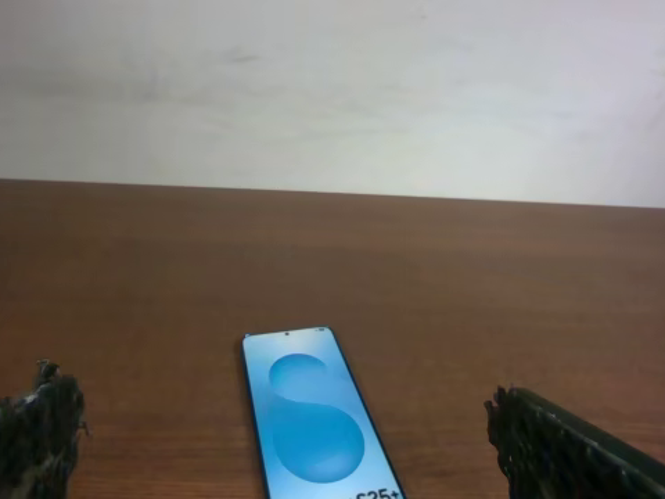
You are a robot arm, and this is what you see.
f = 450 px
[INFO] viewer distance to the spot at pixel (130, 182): 60.5 cm.
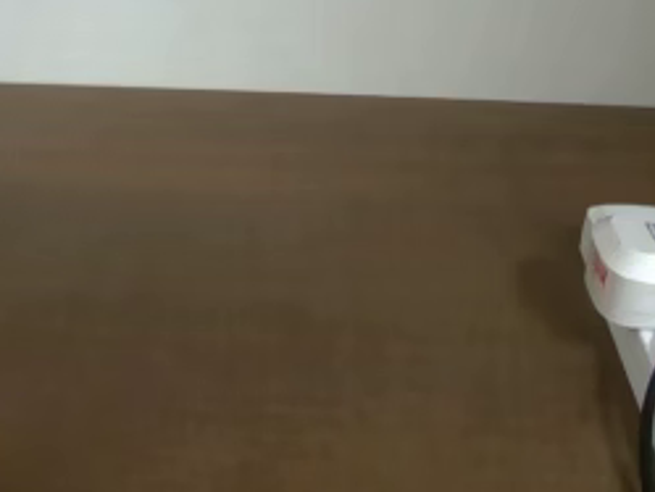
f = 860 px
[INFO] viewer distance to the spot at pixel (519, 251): 46.2 cm.
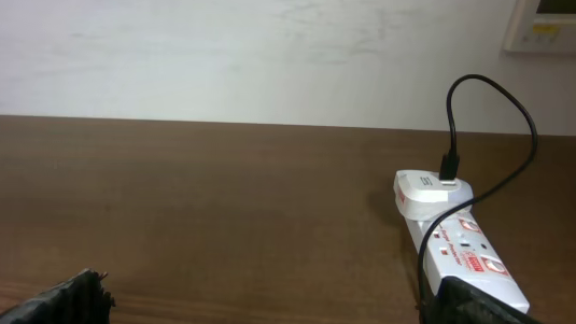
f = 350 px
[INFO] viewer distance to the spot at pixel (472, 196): 35.5 cm.
